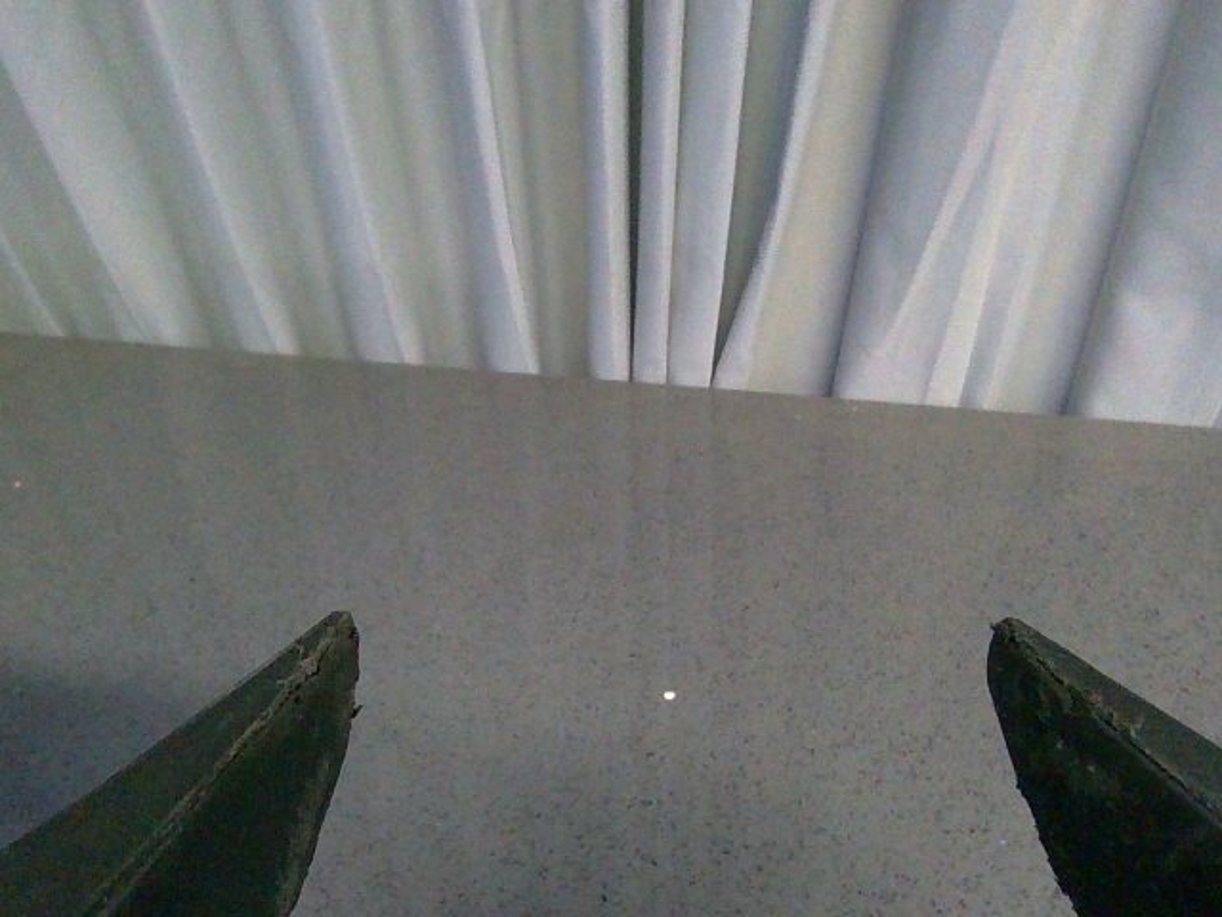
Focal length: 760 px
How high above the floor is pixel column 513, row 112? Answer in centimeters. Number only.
22.3

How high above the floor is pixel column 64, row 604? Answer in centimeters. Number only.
0.0

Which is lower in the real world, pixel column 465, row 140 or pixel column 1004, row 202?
pixel column 1004, row 202

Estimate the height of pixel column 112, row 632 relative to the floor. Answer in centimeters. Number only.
0.0

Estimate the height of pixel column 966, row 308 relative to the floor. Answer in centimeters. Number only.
9.3

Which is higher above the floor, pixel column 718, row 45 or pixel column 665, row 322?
pixel column 718, row 45

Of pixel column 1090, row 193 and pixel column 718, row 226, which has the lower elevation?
pixel column 718, row 226

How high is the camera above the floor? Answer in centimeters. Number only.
30.2

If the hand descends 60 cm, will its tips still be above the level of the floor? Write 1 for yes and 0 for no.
0

